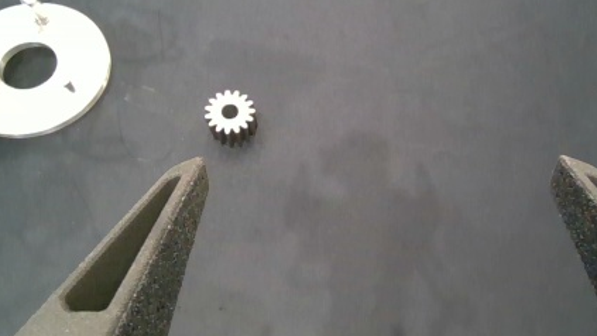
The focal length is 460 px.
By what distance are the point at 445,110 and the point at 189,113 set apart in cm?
23.7

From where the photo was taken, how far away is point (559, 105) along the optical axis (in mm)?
428

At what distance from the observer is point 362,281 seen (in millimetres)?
370

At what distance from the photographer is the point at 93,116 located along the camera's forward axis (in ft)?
1.405

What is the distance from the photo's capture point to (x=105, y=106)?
43.2 cm

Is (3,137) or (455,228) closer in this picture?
(455,228)

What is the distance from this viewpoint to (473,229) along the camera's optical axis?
1.260 ft

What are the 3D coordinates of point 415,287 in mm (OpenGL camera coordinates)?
(97, -98, -367)

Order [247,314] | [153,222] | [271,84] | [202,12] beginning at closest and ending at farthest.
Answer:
1. [153,222]
2. [247,314]
3. [271,84]
4. [202,12]

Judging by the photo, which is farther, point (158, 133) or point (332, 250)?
point (158, 133)

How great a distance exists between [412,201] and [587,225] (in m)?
0.295

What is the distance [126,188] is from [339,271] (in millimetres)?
194

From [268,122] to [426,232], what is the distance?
17.2cm

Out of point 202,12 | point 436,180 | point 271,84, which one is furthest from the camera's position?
point 202,12

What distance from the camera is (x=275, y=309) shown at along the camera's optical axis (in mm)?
362

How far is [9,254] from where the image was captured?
383 millimetres

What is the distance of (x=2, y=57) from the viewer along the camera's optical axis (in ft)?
1.456

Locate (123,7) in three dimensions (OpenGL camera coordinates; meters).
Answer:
(-0.170, 0.157, -0.473)

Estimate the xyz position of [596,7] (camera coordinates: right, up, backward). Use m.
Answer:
(0.318, 0.172, -0.471)

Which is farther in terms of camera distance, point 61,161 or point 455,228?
point 61,161

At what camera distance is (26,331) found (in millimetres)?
77

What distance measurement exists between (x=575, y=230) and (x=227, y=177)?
0.325 metres

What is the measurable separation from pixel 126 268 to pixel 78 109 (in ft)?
1.216
